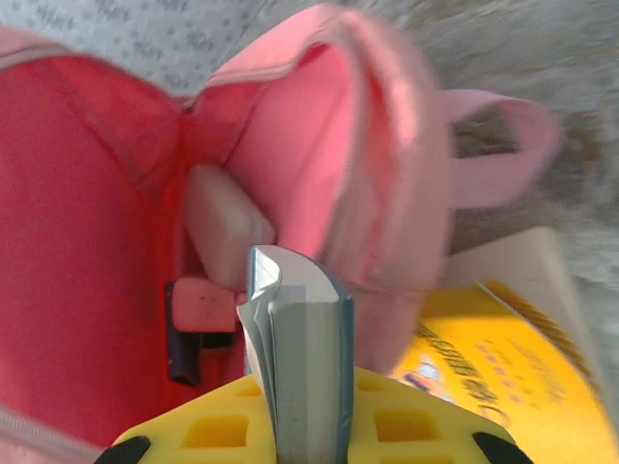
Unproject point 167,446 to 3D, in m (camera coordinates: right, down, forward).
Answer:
(-0.021, 0.032, 0.061)

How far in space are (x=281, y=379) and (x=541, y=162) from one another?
0.760 ft

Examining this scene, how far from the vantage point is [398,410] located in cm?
7.1

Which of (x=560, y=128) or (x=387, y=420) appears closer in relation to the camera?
(x=387, y=420)

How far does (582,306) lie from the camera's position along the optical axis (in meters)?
0.213

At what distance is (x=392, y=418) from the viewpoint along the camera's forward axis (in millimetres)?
71

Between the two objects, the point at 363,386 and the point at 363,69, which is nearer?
the point at 363,386

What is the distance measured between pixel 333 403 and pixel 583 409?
198mm

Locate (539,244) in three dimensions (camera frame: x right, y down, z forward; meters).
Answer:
(0.129, 0.007, 0.231)

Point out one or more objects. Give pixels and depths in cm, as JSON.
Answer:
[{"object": "yellow book", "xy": [502, 390], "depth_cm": 22.7}]

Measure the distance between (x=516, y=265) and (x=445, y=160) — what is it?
113 millimetres

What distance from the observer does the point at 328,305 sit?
6.2cm

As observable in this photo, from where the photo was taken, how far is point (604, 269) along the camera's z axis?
0.207 meters

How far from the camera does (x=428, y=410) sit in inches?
2.78

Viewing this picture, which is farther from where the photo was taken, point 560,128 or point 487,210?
point 487,210

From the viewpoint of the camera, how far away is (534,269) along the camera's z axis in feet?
0.753

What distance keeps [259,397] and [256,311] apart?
0.074ft

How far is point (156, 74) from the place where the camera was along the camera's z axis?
0.712 metres
